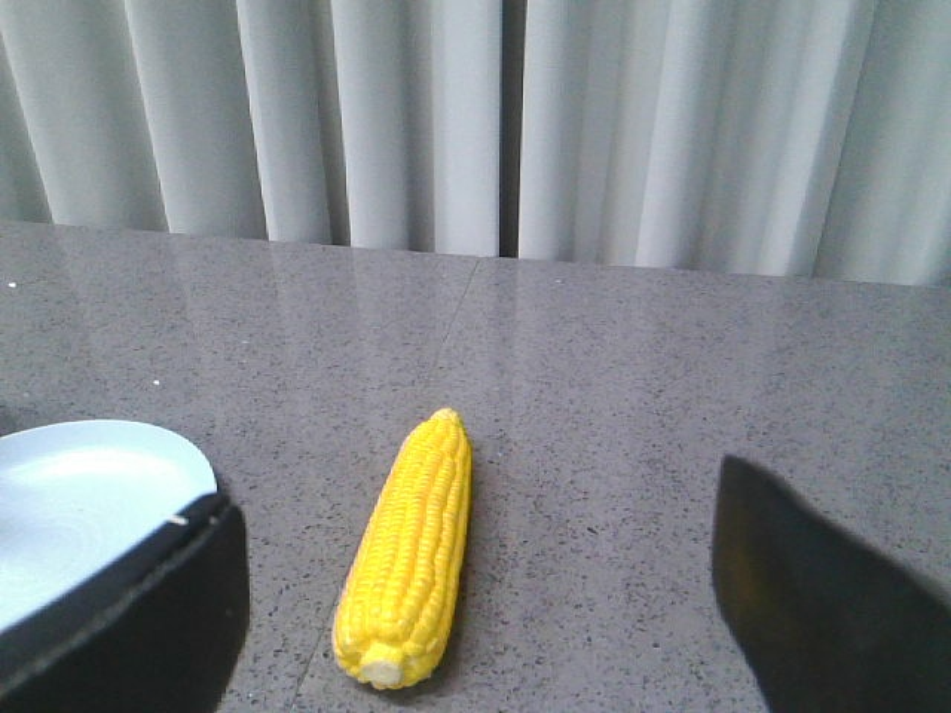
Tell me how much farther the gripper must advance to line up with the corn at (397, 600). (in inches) 6 inches
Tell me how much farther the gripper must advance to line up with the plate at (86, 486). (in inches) 11 inches
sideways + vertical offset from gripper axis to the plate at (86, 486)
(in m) 0.23 meters left / 0.16 meters down
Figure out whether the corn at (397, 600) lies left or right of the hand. left
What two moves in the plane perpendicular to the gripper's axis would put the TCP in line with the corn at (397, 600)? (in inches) 1 inch left / 5 inches down
